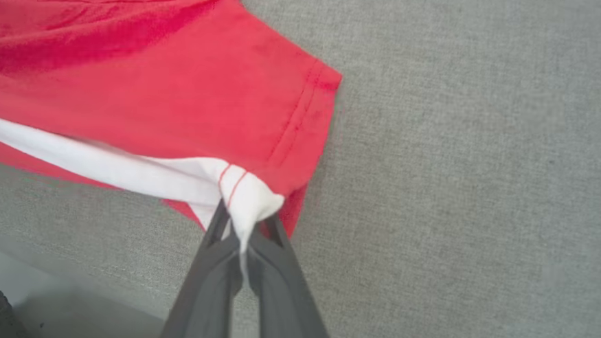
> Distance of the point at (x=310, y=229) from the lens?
0.202 m
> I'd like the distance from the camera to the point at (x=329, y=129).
0.216 m
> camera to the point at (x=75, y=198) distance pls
0.214 m
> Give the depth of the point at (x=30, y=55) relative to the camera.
0.222 m
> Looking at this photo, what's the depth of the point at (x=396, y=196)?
0.204 m
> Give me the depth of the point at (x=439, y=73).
0.224 m
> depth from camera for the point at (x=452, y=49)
0.229 m
